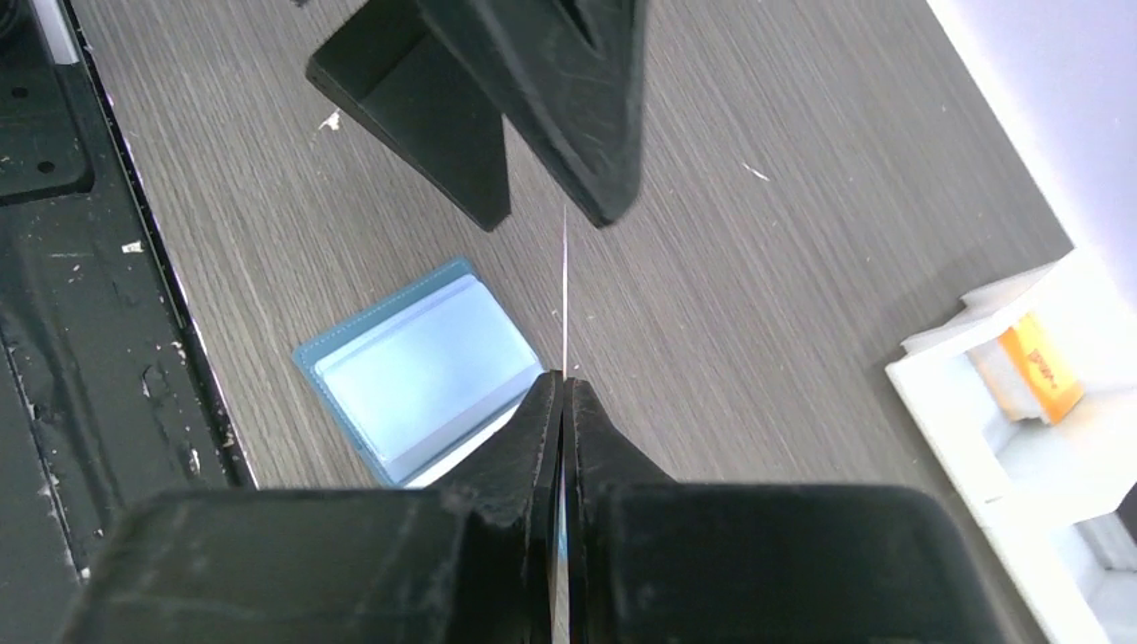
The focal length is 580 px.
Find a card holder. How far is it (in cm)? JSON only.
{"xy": [424, 369], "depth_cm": 29.3}
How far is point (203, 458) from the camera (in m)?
0.26
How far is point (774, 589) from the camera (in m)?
0.03
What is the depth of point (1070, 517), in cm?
35.4
